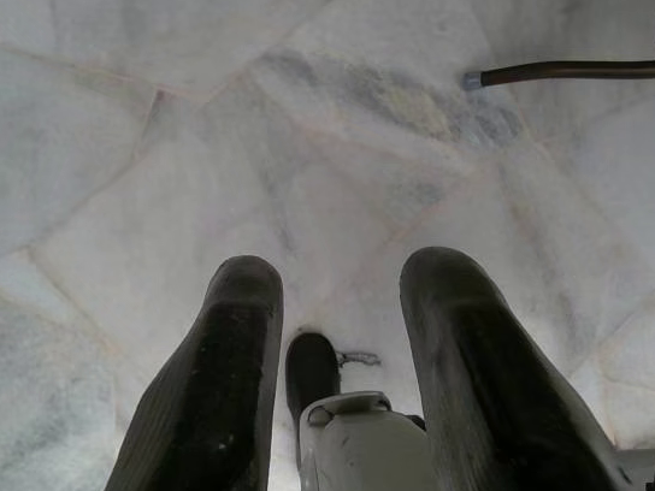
- Give the depth of the surface at [344, 129] relative to the camera. Roughly is fine. Answer in a sentence.
- Seen from the camera, the surface at [344, 129] lies at a depth of 0.69 meters.
- From where the camera stands, is the surface at [317, 209] or the surface at [319, 414] closer? Answer in a sentence.
- For the surface at [317, 209] versus the surface at [319, 414], closer to the camera is the surface at [319, 414].
- Is the surface at [294, 265] nearer than 1 meter to the camera or not?
- yes
- Report the depth value at the surface at [538, 323]. Roughly is fine. Answer in a sentence.
- Looking through the camera, the surface at [538, 323] is about 0.69 meters away.
- What distance separates the surface at [164, 69] from the camera? Roughly is fine. Answer in a sentence.
- In this image, the depth of the surface at [164, 69] is roughly 0.67 meters.
